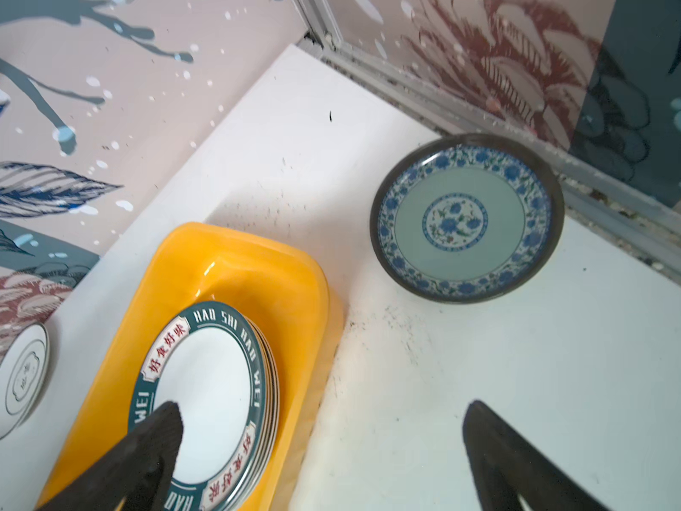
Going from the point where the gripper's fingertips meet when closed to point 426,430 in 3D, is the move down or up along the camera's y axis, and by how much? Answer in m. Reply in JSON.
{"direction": "down", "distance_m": 0.077}

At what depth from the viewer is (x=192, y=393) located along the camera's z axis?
29.5 cm

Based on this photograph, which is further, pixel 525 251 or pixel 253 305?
pixel 253 305

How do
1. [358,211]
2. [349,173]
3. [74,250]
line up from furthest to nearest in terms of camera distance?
[74,250] > [349,173] > [358,211]

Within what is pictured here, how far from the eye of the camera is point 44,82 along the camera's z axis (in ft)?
1.166

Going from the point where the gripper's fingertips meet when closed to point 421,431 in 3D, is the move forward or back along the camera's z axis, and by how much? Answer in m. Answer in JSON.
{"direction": "forward", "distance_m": 0.134}

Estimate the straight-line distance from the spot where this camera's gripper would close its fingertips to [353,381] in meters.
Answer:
0.175

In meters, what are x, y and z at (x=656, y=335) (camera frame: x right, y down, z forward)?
(0.202, 0.048, 0.197)

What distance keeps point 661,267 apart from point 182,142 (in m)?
0.618

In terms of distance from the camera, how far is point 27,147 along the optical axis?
383mm

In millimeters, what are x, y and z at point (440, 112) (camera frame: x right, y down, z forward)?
(125, -168, 369)

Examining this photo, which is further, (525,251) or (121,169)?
(121,169)

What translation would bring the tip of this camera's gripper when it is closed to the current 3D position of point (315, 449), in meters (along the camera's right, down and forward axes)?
(-0.017, 0.110, 0.158)

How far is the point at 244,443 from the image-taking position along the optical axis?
0.780ft

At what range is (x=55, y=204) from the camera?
17.39 inches

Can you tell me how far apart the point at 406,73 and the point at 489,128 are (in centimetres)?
15.1

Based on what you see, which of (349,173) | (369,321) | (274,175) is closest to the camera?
(369,321)

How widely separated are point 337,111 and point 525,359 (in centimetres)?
32.9

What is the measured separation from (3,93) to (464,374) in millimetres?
615

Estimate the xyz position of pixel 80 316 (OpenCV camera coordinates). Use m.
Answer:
(-0.467, 0.102, 0.482)

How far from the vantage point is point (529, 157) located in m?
0.250

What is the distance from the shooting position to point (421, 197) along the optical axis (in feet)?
0.946

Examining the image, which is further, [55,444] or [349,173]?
[55,444]

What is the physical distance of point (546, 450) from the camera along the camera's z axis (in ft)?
0.654

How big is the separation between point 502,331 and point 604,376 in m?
0.061

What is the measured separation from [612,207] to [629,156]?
0.045 metres

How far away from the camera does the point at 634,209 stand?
26.4 centimetres
